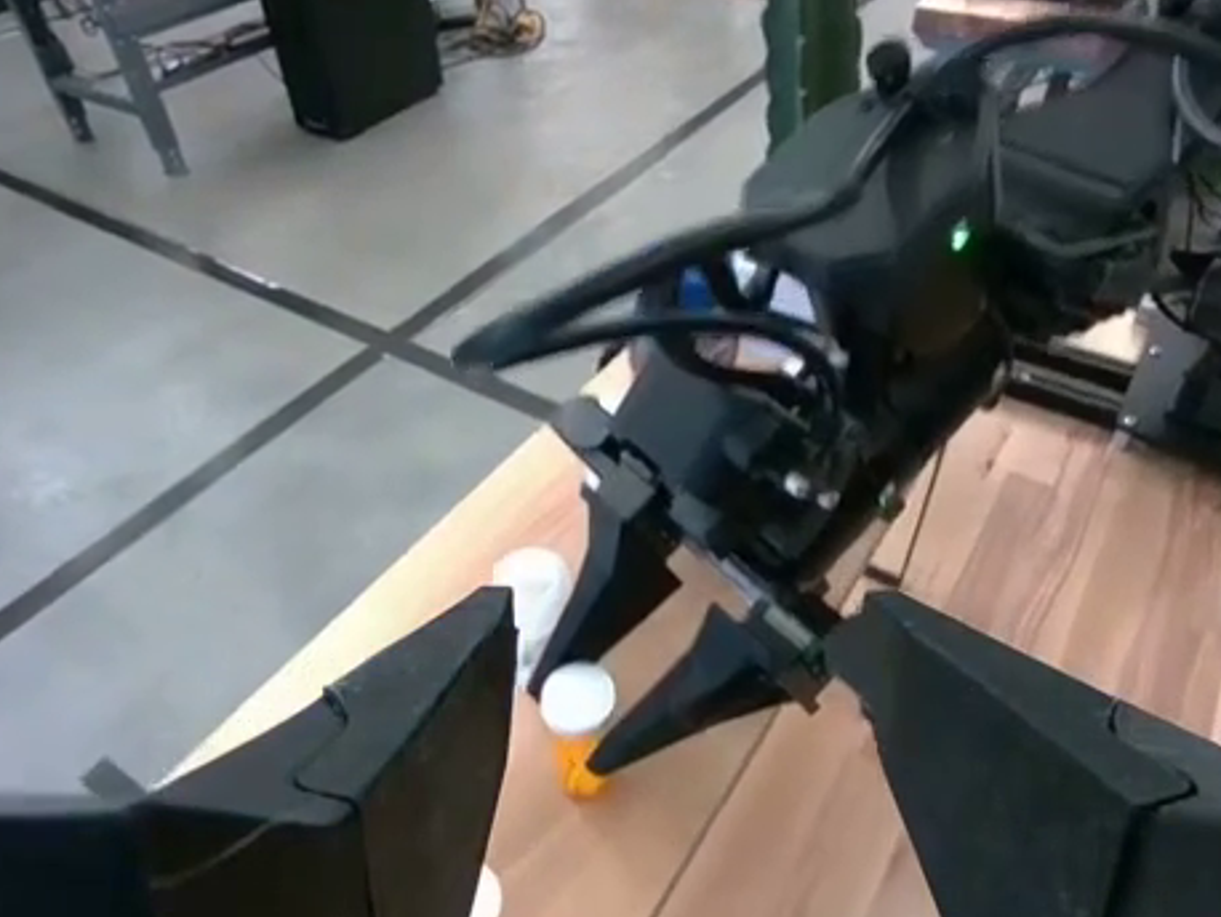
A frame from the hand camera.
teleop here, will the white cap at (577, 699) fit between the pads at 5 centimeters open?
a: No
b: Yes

b

